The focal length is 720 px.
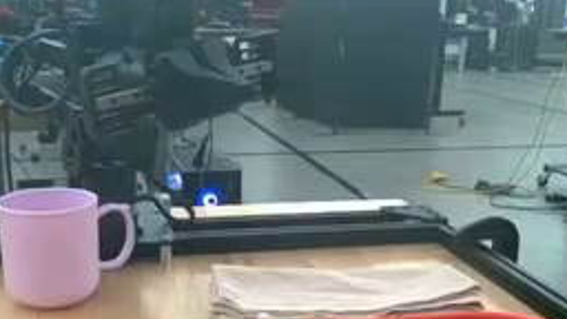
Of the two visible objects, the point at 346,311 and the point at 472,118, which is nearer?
the point at 346,311

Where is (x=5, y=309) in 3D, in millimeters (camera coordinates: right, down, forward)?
(-237, 126, 588)

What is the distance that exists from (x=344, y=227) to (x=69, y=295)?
323 millimetres

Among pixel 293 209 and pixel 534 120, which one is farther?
pixel 534 120

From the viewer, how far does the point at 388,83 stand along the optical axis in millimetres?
5351

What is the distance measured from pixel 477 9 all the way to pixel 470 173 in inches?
61.14

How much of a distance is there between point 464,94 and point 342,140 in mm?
1111

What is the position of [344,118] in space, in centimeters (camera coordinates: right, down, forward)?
(43.5, -28.6, 536.9)

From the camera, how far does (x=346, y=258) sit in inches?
29.20

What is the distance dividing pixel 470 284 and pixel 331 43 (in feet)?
15.72

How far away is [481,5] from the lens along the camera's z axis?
214.45 inches

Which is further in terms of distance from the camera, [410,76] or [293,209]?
[410,76]

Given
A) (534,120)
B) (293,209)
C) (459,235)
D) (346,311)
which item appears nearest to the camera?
(346,311)

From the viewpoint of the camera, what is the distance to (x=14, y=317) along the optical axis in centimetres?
57.4

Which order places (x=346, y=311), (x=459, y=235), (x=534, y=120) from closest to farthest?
(x=346, y=311) < (x=459, y=235) < (x=534, y=120)

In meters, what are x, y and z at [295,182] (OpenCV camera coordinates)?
(0.064, 0.142, 4.209)

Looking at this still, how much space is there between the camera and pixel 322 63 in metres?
5.38

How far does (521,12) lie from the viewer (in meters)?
5.42

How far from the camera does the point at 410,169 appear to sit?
4618 millimetres

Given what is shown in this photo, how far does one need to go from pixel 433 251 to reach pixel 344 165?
3.84 m

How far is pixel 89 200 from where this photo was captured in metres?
0.63

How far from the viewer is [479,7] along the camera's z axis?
545.0cm

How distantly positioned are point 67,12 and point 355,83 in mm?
4758
